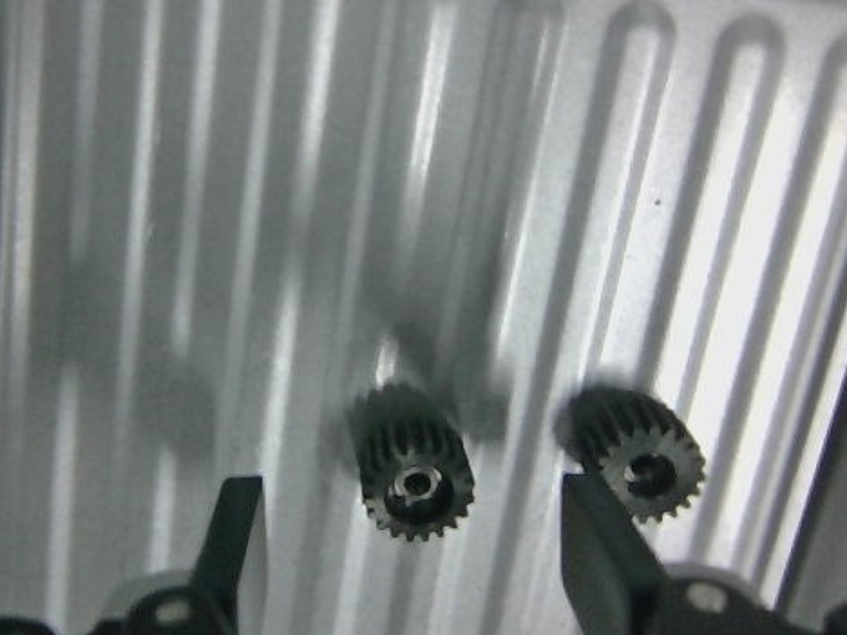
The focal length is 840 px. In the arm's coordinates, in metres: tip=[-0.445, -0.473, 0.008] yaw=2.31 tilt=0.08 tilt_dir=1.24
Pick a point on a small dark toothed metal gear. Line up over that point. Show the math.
Small dark toothed metal gear: at (413, 485)
Going straight down, the gripper lands at: (411, 519)
Gap right in the image ≈ 0.000 m
Gap up in the image ≈ 0.005 m
Image right, in the arm's axes = (cos(yaw), sin(yaw)) = (cos(2.31), sin(2.31)) = (-0.674, 0.739)
Image up, in the arm's axes = (-sin(yaw), cos(yaw)) = (-0.739, -0.674)
Move = gap right · image right + gap up · image up = 0.000 · (-0.674, 0.739) + 0.005 · (-0.739, -0.674) = (-0.004, -0.003) m
Target = tip + move = (-0.445, -0.473) + (-0.004, -0.003) = (-0.449, -0.476) m
Distance to move = √((-0.004)² + (-0.003)²) = 0.005 m
Lined up already (within 0.02 m)? 0.005 < 0.02, so yes
